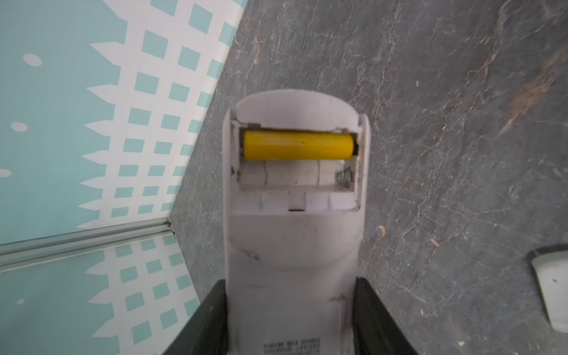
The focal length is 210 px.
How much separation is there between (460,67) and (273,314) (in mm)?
196

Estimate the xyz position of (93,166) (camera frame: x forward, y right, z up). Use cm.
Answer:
(38.9, -34.5, 1.9)

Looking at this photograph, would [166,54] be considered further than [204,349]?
Yes

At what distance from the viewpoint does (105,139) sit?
1.208ft

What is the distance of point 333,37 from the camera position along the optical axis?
0.21 meters

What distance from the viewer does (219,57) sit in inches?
14.89

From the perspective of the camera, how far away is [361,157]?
82mm

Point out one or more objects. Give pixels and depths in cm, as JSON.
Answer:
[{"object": "seated battery", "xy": [299, 145], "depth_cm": 7.8}, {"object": "pale remote control", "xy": [294, 249], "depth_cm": 8.1}]

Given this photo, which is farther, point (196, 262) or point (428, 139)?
point (196, 262)

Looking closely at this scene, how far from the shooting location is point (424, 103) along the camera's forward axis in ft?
0.54

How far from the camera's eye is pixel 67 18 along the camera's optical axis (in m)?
0.26

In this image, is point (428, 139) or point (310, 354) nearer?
point (310, 354)

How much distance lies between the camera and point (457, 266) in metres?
0.15

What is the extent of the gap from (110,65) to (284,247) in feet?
1.25

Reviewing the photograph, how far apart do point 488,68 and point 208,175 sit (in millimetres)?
385

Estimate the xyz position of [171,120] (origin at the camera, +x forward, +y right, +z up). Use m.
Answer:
(0.408, -0.217, 0.103)

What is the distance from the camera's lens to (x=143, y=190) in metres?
0.48

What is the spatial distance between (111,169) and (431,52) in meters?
0.52
